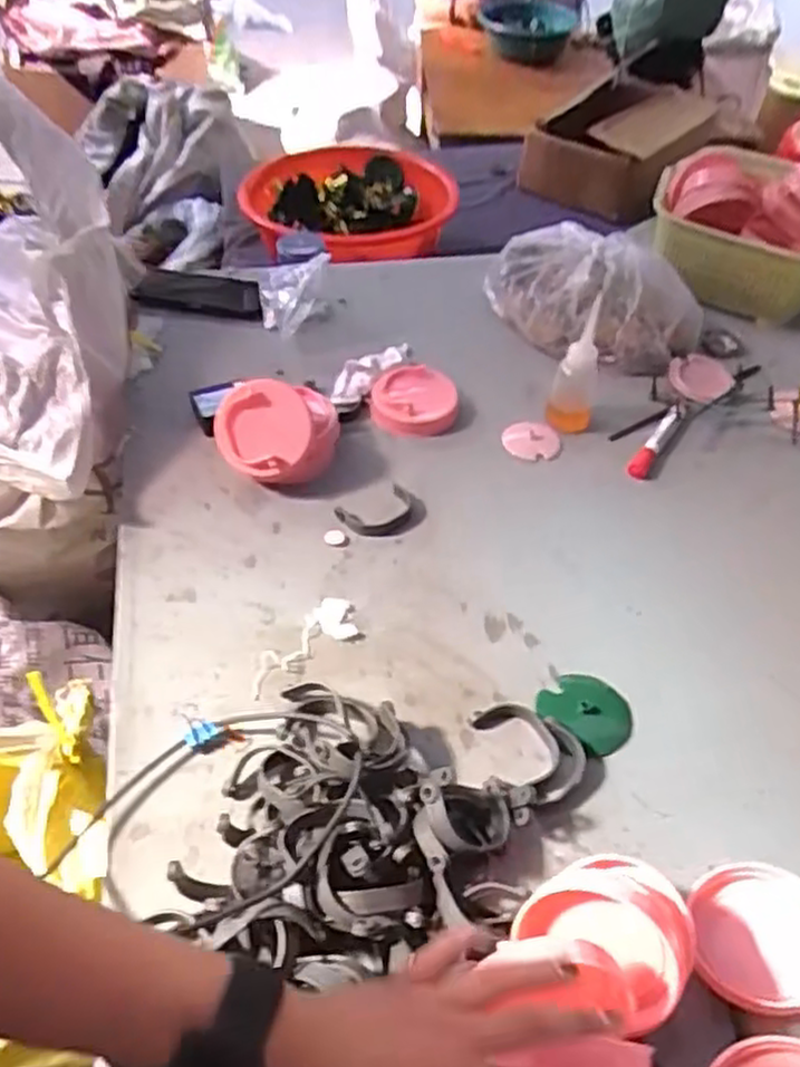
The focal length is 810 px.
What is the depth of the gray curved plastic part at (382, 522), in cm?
82.6
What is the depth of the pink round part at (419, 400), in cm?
92.7
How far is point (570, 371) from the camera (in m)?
0.851
